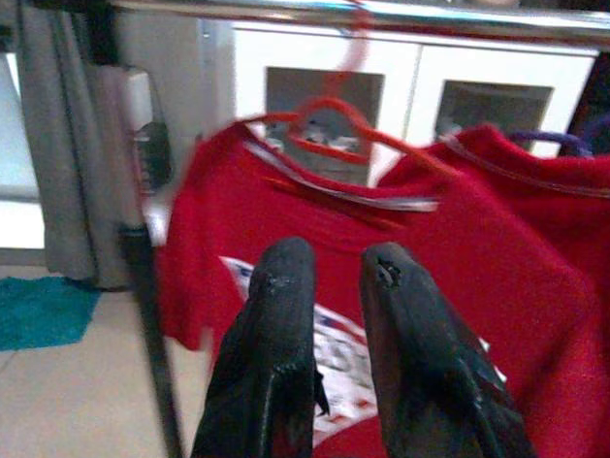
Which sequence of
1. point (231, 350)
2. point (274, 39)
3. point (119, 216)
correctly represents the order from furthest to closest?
1. point (274, 39)
2. point (119, 216)
3. point (231, 350)

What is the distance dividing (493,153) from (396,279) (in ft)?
0.733

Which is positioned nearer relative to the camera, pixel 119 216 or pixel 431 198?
pixel 431 198

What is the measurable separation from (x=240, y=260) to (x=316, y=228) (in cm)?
7.8

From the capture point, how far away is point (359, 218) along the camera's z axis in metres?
0.301

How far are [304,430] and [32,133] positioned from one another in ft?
4.043

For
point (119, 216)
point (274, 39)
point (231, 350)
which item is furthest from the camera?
point (274, 39)

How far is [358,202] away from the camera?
0.298 metres

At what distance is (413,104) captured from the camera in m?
0.803

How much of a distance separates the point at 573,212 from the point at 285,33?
63.2 centimetres

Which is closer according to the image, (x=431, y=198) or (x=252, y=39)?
(x=431, y=198)

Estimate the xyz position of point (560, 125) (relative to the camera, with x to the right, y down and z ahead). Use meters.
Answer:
(0.549, -0.222, 0.841)

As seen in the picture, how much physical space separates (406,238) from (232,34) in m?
0.738

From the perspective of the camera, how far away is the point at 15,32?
0.917m

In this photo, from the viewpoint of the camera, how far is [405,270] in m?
0.078

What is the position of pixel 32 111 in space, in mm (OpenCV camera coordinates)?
(-682, -295, 993)

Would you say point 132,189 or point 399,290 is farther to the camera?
point 132,189

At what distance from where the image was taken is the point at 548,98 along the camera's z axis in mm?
824

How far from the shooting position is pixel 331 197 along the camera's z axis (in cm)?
30.8

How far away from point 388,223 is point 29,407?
3.309ft

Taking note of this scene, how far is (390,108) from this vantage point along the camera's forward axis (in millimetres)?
808

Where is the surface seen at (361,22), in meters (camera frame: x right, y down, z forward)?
(0.033, -0.121, 0.231)

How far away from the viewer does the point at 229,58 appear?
88.1 cm
